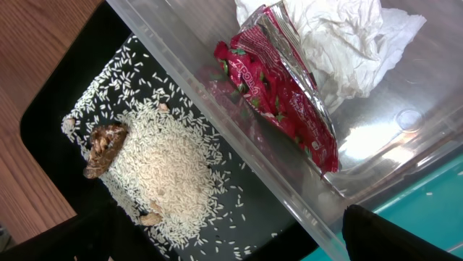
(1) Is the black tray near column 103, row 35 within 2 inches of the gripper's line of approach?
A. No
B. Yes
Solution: A
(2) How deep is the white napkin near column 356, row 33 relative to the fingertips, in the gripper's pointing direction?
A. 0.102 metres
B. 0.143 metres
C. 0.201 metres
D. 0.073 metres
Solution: A
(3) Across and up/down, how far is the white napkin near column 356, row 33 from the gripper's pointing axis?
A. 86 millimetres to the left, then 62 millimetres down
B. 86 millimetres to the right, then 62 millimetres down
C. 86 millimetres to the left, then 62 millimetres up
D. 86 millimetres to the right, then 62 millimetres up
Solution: D
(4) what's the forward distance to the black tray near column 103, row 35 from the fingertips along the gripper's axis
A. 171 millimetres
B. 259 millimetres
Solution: A
